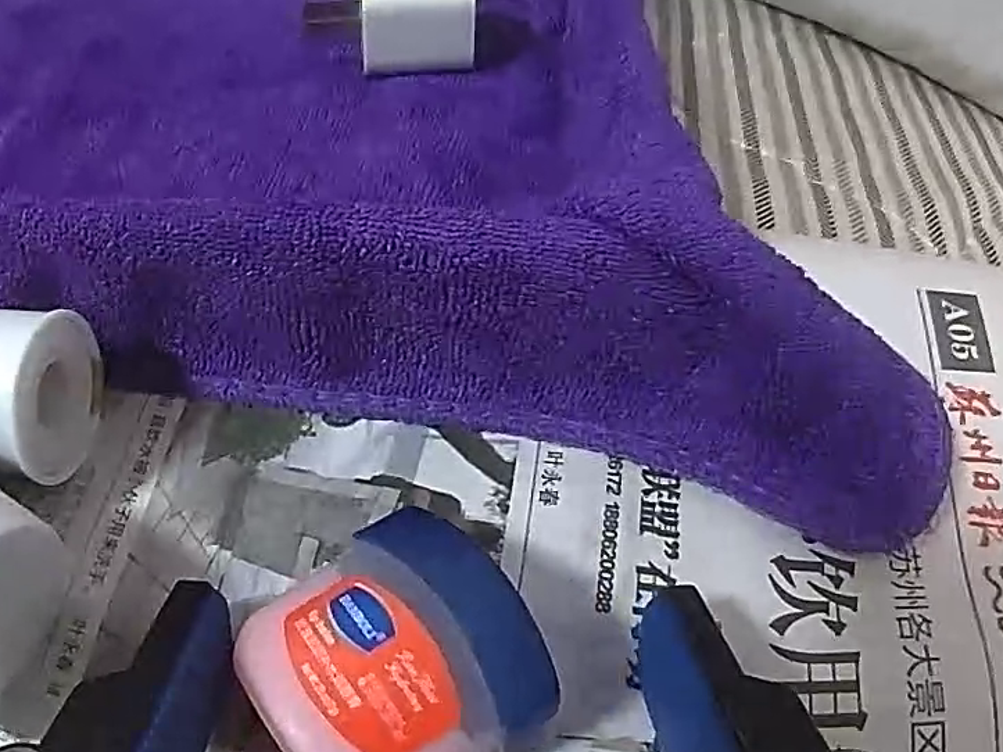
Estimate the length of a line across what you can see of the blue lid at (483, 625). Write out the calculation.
Real size ≈ 3.4 cm
Edge pixels: (396, 511), (552, 714)
Size in pixels = √((552 - 396)² + (714 - 511)²) = 256 px
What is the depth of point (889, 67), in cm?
23.9
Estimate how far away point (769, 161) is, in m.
0.199
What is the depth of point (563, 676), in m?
0.119
